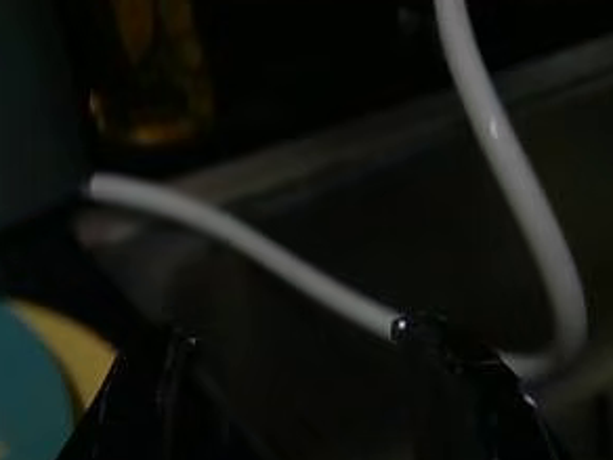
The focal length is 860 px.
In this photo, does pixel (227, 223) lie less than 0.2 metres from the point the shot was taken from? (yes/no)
No.
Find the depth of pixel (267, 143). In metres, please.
Estimated at 0.419 metres.
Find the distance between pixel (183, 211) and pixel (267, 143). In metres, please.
They're about 0.072 metres apart.
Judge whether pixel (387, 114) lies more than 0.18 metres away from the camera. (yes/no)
Yes.
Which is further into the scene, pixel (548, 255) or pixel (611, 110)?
Pixel (611, 110) is farther.
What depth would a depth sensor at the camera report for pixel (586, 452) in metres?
Looks like 0.484 metres.
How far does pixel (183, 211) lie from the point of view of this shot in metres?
Close to 0.366 metres.
